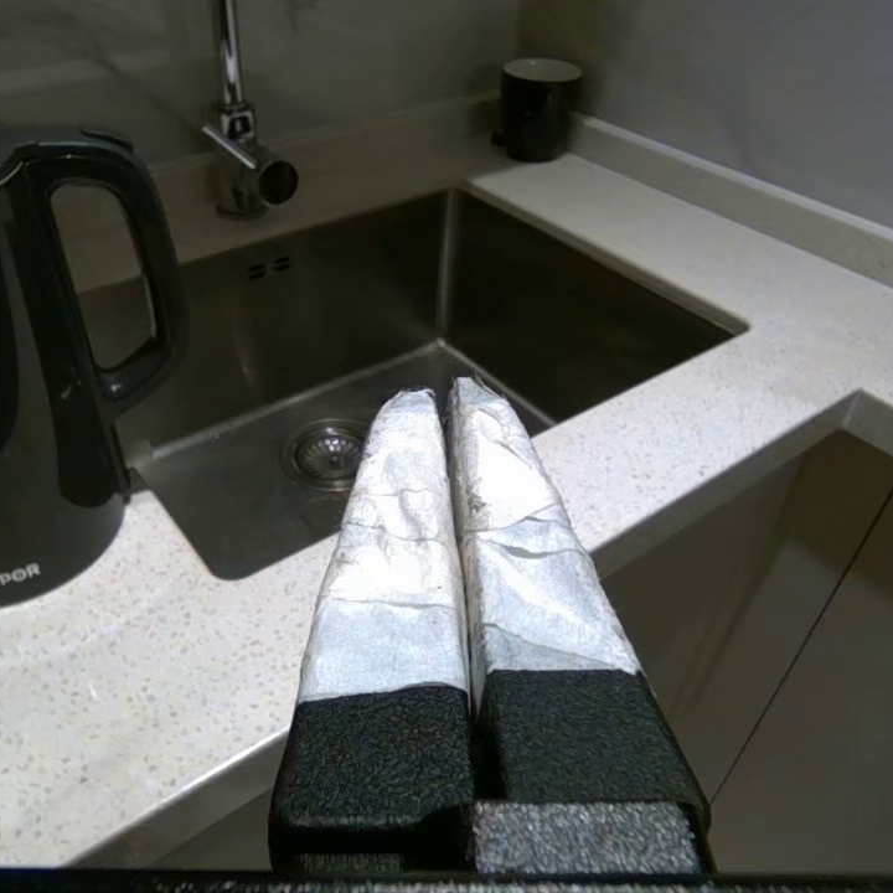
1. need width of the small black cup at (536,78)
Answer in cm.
7.8 cm
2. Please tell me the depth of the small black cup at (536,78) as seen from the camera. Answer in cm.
90.4 cm
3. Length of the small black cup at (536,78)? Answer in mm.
114 mm
